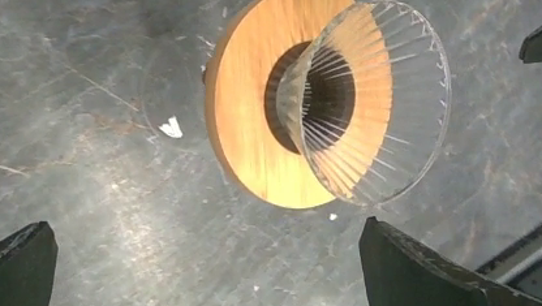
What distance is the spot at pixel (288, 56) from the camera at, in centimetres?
about 29.5 centimetres
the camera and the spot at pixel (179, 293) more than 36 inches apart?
no
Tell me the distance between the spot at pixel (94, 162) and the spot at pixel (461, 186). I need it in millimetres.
about 406 millimetres
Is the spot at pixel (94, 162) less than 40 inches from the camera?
yes
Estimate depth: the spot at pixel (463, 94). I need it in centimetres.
about 60.6 centimetres
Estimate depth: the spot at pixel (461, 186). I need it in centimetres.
about 62.6 centimetres
